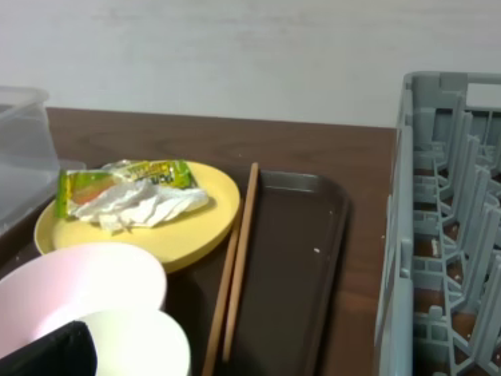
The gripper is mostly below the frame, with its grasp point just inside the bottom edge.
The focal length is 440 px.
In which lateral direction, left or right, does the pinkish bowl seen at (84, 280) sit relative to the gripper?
Left
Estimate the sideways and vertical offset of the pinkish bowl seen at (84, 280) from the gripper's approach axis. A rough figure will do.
6in to the left, 4in down
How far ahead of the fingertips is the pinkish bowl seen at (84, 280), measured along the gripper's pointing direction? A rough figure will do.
Approx. 7in
